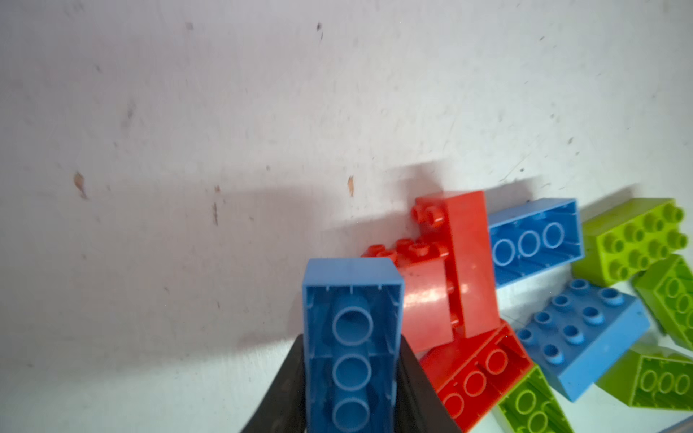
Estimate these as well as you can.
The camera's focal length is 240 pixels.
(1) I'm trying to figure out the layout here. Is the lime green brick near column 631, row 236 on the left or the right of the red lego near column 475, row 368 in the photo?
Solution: right
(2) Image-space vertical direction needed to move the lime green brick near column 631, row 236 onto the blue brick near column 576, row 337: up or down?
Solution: down
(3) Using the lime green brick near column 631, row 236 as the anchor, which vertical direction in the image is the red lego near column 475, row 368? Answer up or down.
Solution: down
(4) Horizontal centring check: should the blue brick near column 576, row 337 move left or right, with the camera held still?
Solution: left
